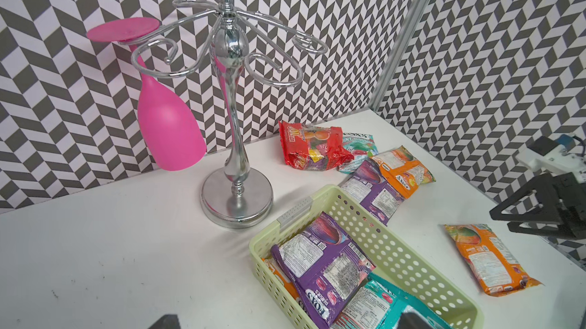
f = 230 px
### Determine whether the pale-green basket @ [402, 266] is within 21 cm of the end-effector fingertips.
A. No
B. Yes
A

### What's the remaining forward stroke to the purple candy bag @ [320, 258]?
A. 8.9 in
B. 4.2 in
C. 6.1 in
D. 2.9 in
A

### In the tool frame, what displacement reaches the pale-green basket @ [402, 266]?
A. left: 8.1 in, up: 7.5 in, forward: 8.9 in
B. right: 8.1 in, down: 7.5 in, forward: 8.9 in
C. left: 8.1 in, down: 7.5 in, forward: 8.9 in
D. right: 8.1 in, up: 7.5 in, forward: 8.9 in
B

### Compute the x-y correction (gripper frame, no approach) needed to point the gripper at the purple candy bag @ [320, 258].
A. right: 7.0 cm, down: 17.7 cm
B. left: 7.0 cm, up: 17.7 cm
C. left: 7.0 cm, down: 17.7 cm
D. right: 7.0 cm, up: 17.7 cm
A

